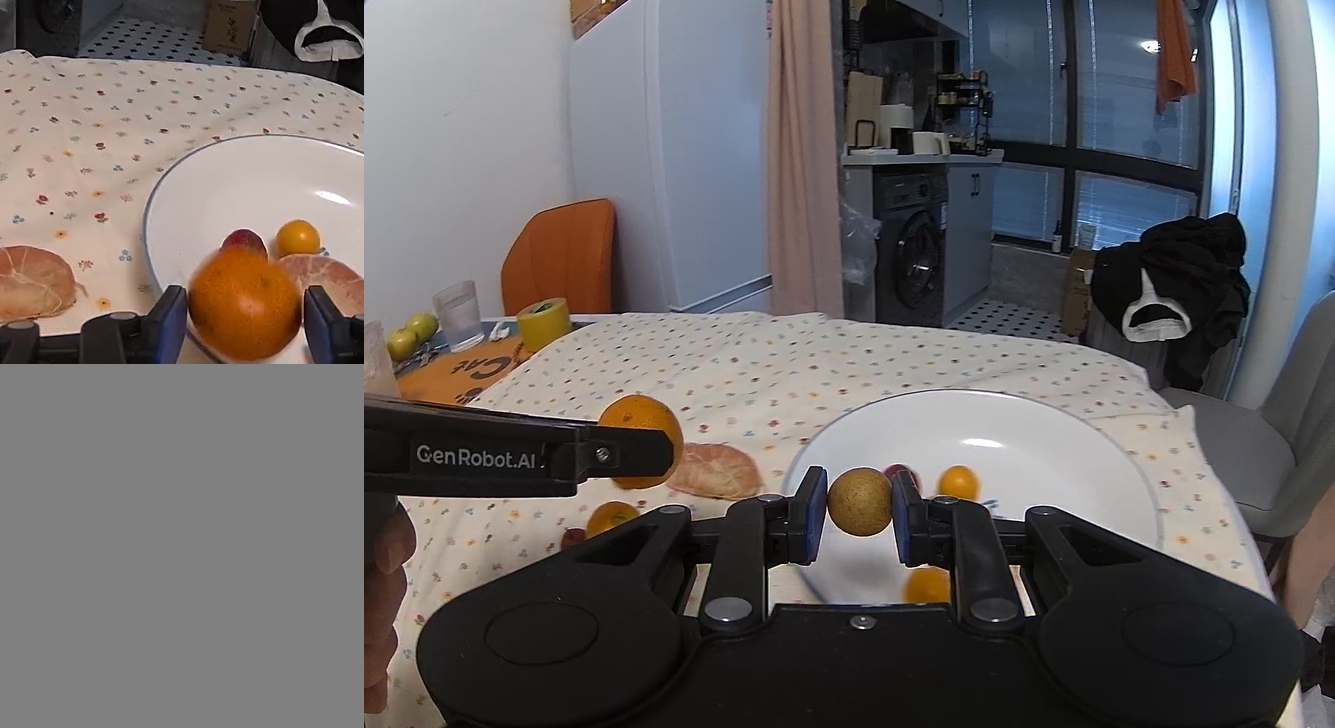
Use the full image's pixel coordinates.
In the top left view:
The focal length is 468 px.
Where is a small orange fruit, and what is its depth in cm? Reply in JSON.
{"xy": [298, 239], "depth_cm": 25.8}
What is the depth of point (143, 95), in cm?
40.5
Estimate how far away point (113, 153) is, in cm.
32.3
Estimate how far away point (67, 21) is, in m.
1.78
